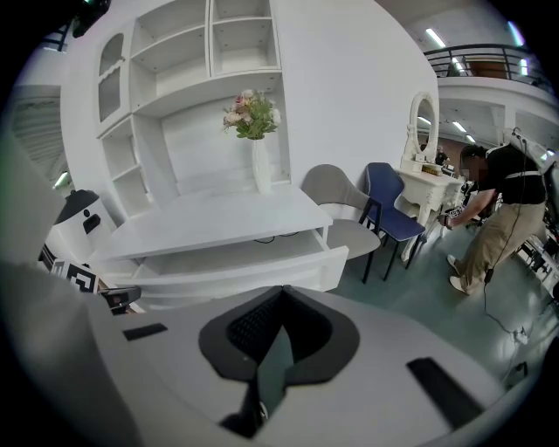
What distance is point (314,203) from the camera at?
about 16.1in

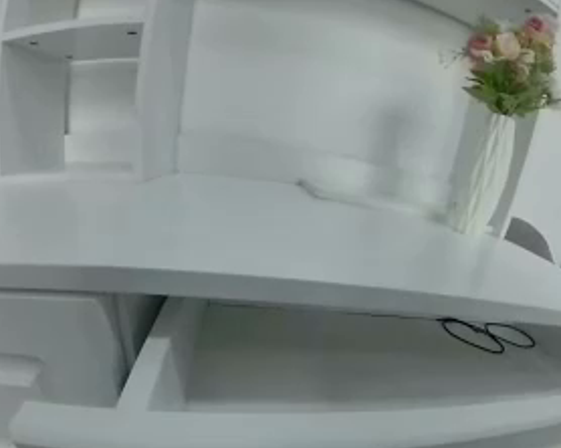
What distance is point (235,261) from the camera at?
about 7.2in

